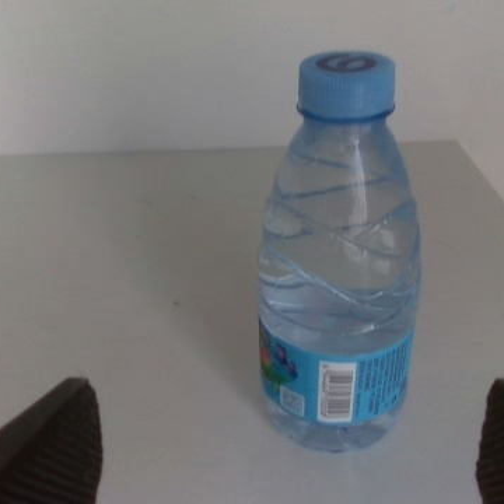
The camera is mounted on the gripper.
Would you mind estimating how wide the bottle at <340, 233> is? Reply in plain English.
Something like 0.059 m.

